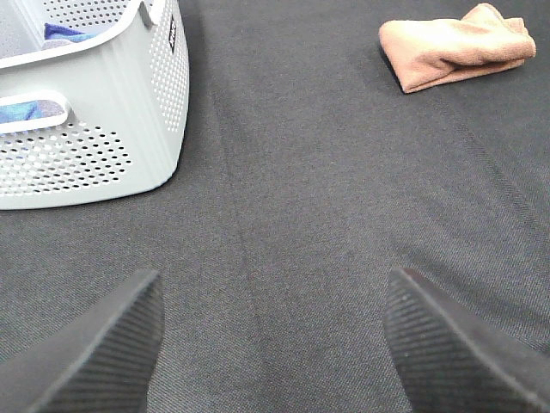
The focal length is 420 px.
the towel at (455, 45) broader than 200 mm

Nope.

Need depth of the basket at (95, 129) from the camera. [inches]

Roughly 14.9 in.

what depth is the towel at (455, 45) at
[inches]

It's 20.7 in away.

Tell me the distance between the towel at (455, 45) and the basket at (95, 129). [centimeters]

About 42.8 cm apart.

